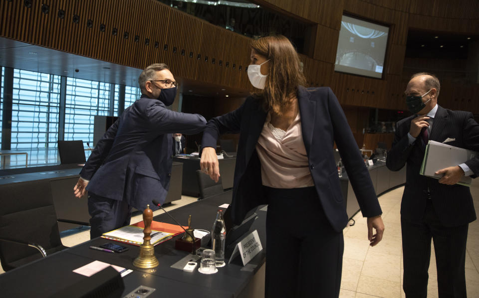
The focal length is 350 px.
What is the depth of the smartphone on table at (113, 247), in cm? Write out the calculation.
Opposite edges: (103, 244), (126, 250)
Real size across the view: about 11.1 cm
Size in pixels = sqrt((126 - 103)^2 + (250 - 244)^2) = 24 px
Depth = focal length * real size / size in pixels = 350 * 11.1 / 24 = 161.9 cm
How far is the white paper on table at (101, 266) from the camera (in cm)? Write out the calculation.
Opposite edges: (72, 270), (132, 271)
Real size across the view: about 23.2 cm
Size in pixels = sqrt((132 - 72)^2 + (271 - 270)^2) = 60 px
Depth = focal length * real size / size in pixels = 350 * 23.2 / 60 = 135.3 cm
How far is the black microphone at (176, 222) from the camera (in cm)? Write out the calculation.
Opposite edges: (154, 200), (195, 254)
Real size across the view: about 31.3 cm
Size in pixels = sqrt((195 - 154)^2 + (254 - 200)^2) = 68 px
Depth = focal length * real size / size in pixels = 350 * 31.3 / 68 = 161.1 cm
